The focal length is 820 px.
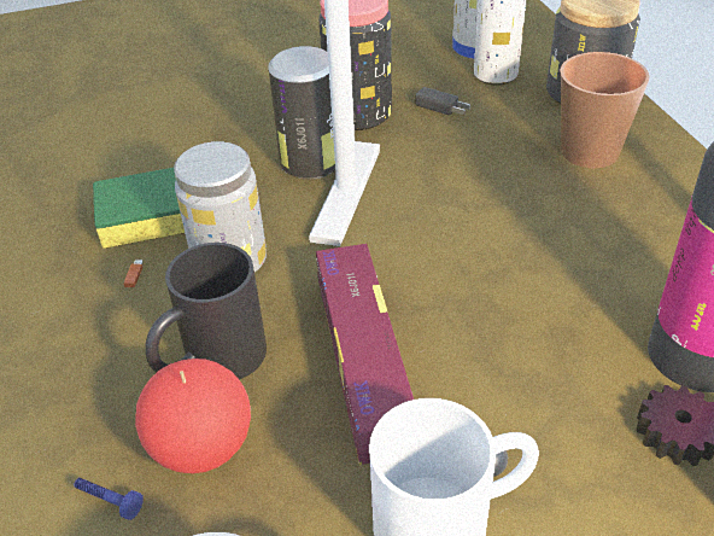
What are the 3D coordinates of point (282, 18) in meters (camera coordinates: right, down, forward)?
(-0.103, -0.345, 1.134)

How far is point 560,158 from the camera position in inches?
34.20

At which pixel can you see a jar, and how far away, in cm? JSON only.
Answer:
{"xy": [220, 198], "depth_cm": 68.2}

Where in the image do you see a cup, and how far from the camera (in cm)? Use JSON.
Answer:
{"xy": [598, 114], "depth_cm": 80.0}

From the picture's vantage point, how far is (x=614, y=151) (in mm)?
842

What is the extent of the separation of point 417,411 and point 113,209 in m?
0.400

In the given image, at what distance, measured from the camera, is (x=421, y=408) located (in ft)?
1.747

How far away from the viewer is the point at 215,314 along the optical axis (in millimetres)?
609

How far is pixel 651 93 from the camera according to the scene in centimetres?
267.5

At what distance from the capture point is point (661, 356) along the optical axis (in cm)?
64.7

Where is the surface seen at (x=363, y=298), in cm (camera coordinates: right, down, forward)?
(0.5, 2.5, 67.1)

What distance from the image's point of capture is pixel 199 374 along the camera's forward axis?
0.572 m

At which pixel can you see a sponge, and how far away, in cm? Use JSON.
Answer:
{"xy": [136, 208], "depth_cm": 78.4}

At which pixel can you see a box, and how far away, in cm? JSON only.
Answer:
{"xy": [361, 341], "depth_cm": 63.7}

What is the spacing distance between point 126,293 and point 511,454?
0.370m

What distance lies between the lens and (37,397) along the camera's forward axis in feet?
2.157

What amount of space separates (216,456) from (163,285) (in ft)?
0.753
